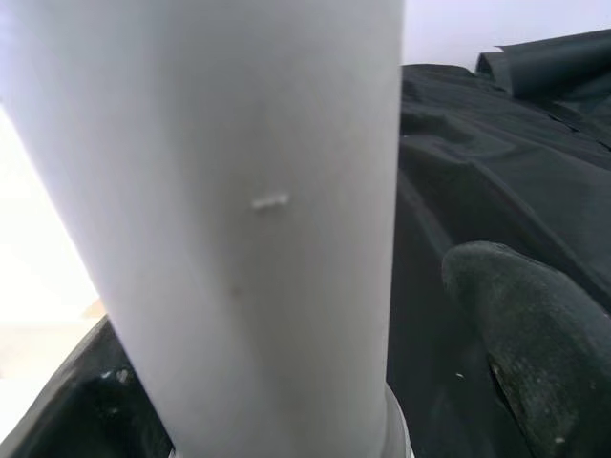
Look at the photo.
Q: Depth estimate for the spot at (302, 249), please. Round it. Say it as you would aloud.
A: two inches
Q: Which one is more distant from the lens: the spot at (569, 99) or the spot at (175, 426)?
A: the spot at (569, 99)
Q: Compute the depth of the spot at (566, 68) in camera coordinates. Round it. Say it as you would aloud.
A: fourteen inches
